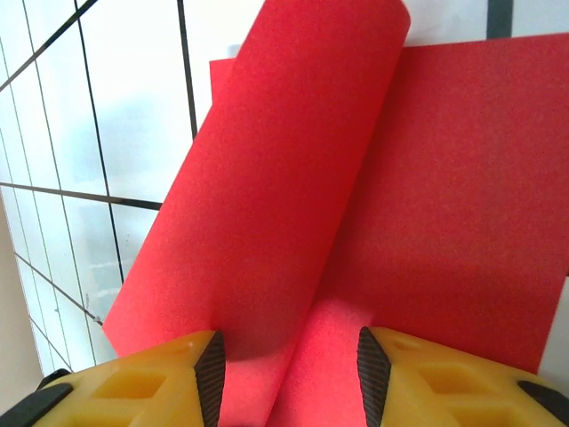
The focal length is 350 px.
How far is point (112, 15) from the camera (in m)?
0.159
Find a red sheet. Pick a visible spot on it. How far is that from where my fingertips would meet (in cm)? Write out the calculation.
Where the fingertips would meet: pixel (291, 347), depth ≈ 9.3 cm
Red sheet: pixel (234, 253), depth ≈ 8.6 cm
Ahead = object depth − fingertip depth = 8.6 − 9.3 = -0.7 cm
Right of the fingertips ≈ -1.4 cm
Down from the fingertips ≈ -2.5 cm
Straight-line distance = √(ahead² + right² + down²) = √((-0.7)² + (-1.4)² + (-2.5)²) = 2.9 cm
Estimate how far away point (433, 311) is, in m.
0.079
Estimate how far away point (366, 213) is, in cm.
8.2
